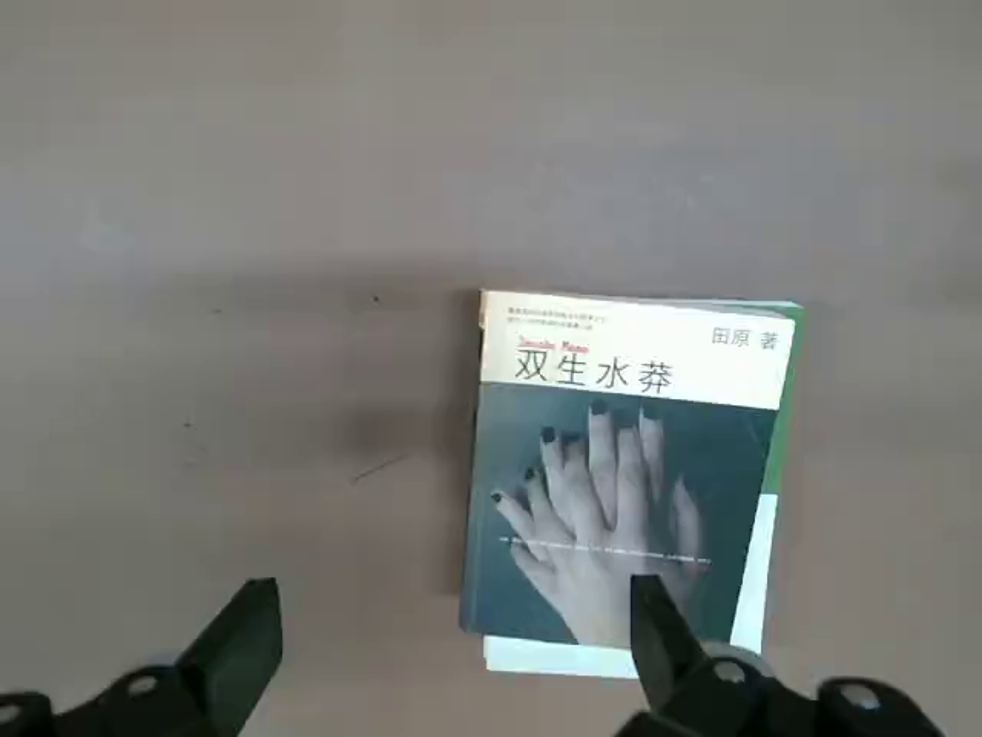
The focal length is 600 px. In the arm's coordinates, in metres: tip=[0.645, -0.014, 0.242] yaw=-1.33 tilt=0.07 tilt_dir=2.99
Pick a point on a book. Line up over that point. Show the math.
Book: at (632, 421)
Going straight down, the gripper lands at: (487, 409)
Gap right in the image ≈ 0.081 m
Gap up in the image ≈ -0.006 m
Image right, in the arm's axes = (cos(yaw), sin(yaw)) = (cos(-1.33), sin(-1.33)) = (0.238, -0.971)
Image up, in the arm's axes = (-sin(yaw), cos(yaw)) = (0.971, 0.238)
Move = gap right * image right + gap up * image up = 0.081 * (0.238, -0.971) + (-0.006) * (0.971, 0.238) = (0.013, -0.080) m
Goal = tip + move = (0.645, -0.014) + (0.013, -0.080) = (0.658, -0.094) m
Length of the move = sqrt(0.013^2 + (-0.080)^2) = 0.081 m
Lined up already (within 0.02 m)? 0.081 >= 0.02, so no
